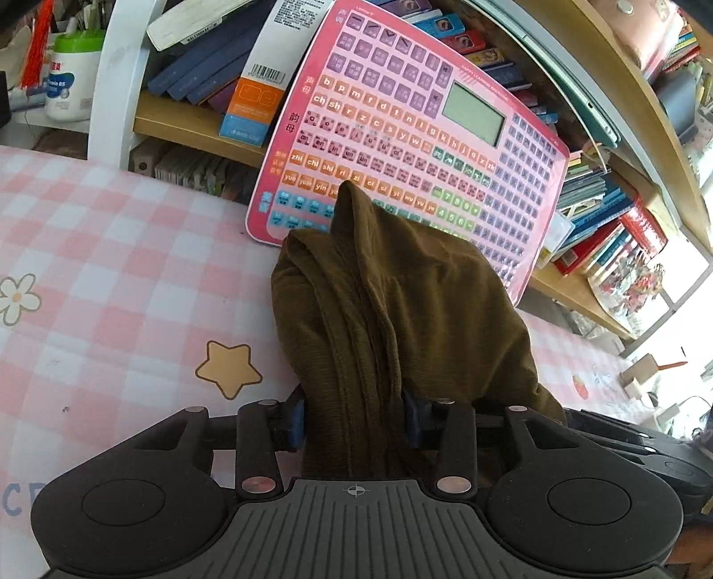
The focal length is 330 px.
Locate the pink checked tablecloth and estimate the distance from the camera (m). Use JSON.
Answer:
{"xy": [110, 250], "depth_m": 0.166}

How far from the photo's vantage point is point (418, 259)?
7.29 inches

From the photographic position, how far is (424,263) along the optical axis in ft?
0.608

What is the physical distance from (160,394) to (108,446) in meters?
0.038

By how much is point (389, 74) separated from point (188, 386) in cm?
25.2

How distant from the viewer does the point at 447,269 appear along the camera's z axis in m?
0.190

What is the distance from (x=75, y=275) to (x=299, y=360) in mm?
145

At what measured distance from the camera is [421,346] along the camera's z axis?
158 mm

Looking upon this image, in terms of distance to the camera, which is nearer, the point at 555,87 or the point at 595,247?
the point at 555,87

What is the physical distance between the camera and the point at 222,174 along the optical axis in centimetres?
30.4

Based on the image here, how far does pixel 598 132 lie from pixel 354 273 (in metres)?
0.330

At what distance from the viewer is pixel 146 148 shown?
0.243 m

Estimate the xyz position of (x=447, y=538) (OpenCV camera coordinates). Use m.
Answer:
(0.015, 0.039, 0.045)

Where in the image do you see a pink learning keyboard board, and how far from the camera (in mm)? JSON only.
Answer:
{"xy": [424, 147], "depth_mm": 247}

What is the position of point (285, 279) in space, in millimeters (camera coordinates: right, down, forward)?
(-36, -14, 162)

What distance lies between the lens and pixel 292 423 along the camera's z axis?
9.6 cm

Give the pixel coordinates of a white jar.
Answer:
[71,79]

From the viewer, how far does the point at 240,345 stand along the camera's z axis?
17.4cm

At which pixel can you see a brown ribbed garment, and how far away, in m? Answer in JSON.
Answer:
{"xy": [401, 312], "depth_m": 0.158}

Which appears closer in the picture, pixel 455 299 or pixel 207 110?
pixel 455 299
